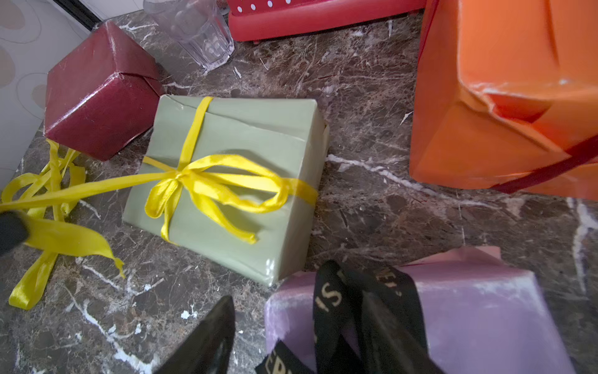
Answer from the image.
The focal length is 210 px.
Question: Poking the tied yellow bow at 206,184 so it moves away from the image's vertical centre line: right or left side?
Answer: Right

Question: As seen from the camera, a string stretched from the gripper to the tied yellow bow at 206,184 would run in which direction, left or right?
Answer: Left

